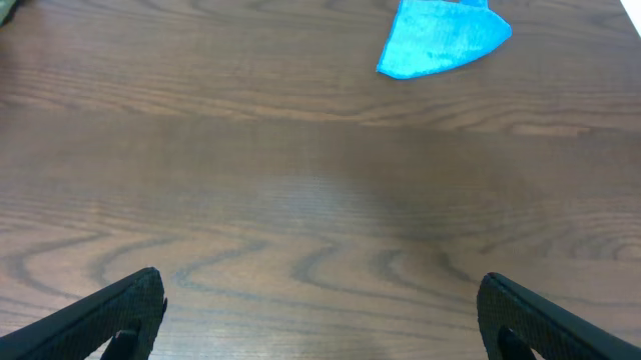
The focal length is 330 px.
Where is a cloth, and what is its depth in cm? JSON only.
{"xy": [448, 33], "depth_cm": 51.6}
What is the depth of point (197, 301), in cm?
36.1
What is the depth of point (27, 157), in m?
0.432
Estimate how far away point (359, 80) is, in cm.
50.4
